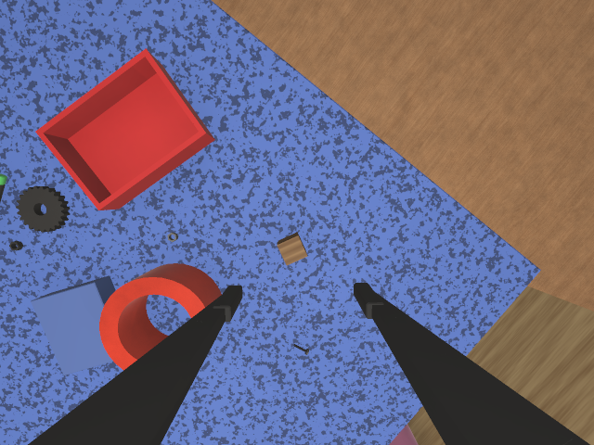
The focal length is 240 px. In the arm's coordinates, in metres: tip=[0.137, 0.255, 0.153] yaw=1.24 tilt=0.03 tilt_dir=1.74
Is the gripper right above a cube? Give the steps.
Cube: at (291, 248)
Spot straight below the gripper: (294, 244)
Offset right in the image: about -0.002 m
Offset up in the image: about -0.005 m
Image right, in the arm's axes = (cos(yaw), sin(yaw)) = (cos(1.24), sin(1.24)) = (0.325, 0.946)
Image up, in the arm's axes = (-sin(yaw), cos(yaw)) = (-0.946, 0.325)
Move = offset right * image right + offset up * image up = -0.002 * (0.325, 0.946) + (-0.005) * (-0.946, 0.325) = (0.004, -0.004) m
Target = tip + move = (0.137, 0.255) + (0.004, -0.004) = (0.141, 0.251) m
Distance to move = sqrt(0.004^2 + (-0.004)^2) = 0.006 m
Lined up (within 0.02 m)? 0.006 < 0.02, so yes
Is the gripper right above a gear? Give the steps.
Gear: at (35, 213)
Spot straight below the gripper: (294, 244)
Offset right in the image: about -0.287 m
Offset up in the image: about 0.040 m
Image right, in the arm's axes = (cos(yaw), sin(yaw)) = (cos(1.24), sin(1.24)) = (0.325, 0.946)
Image up, in the arm's axes = (-sin(yaw), cos(yaw)) = (-0.946, 0.325)
Move = offset right * image right + offset up * image up = -0.287 * (0.325, 0.946) + 0.040 * (-0.946, 0.325) = (-0.131, -0.259) m
Target = tip + move = (0.137, 0.255) + (-0.131, -0.259) = (0.006, -0.004) m
Distance to move = sqrt((-0.131)^2 + (-0.259)^2) = 0.290 m
Lined up (within 0.02 m)? 0.290 >= 0.02, so no
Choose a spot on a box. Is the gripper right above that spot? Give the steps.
Box: at (75, 324)
Spot straight below the gripper: (294, 244)
Offset right in the image: about -0.244 m
Offset up in the image: about -0.083 m
Image right, in the arm's axes = (cos(yaw), sin(yaw)) = (cos(1.24), sin(1.24)) = (0.325, 0.946)
Image up, in the arm's axes = (-sin(yaw), cos(yaw)) = (-0.946, 0.325)
Move = offset right * image right + offset up * image up = -0.244 * (0.325, 0.946) + (-0.083) * (-0.946, 0.325) = (-0.001, -0.258) m
Target = tip + move = (0.137, 0.255) + (-0.001, -0.258) = (0.136, -0.003) m
Distance to move = sqrt((-0.001)^2 + (-0.258)^2) = 0.258 m
Lined up (within 0.02 m)? 0.258 >= 0.02, so no
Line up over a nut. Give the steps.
Nut: at (175, 236)
Spot straight below the gripper: (294, 244)
Offset right in the image: about -0.136 m
Offset up in the image: about 0.008 m
Image right, in the arm's axes = (cos(yaw), sin(yaw)) = (cos(1.24), sin(1.24)) = (0.325, 0.946)
Image up, in the arm's axes = (-sin(yaw), cos(yaw)) = (-0.946, 0.325)
Move = offset right * image right + offset up * image up = -0.136 * (0.325, 0.946) + 0.008 * (-0.946, 0.325) = (-0.052, -0.126) m
Target = tip + move = (0.137, 0.255) + (-0.052, -0.126) = (0.085, 0.129) m
Distance to move = sqrt((-0.052)^2 + (-0.126)^2) = 0.136 m
Lined up before the move (within 0.02 m)? 0.136 >= 0.02, so no
